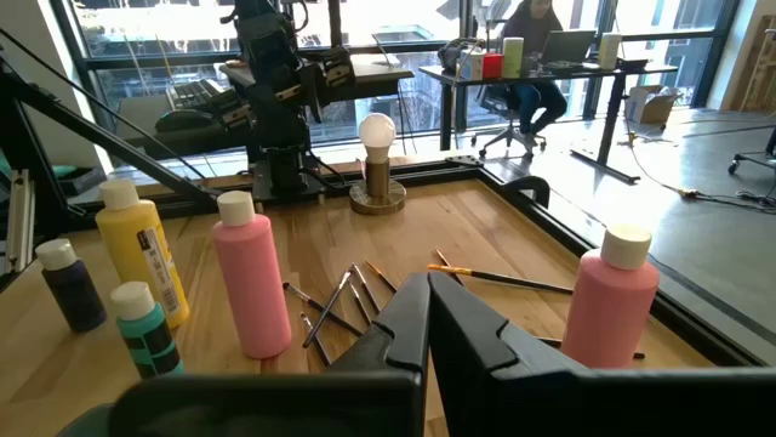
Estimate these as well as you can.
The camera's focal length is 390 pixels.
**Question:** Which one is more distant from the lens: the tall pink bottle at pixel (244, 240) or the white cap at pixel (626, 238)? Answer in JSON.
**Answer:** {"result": "tall pink bottle"}

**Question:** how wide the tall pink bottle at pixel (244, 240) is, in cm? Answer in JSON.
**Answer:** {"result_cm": 4.6}

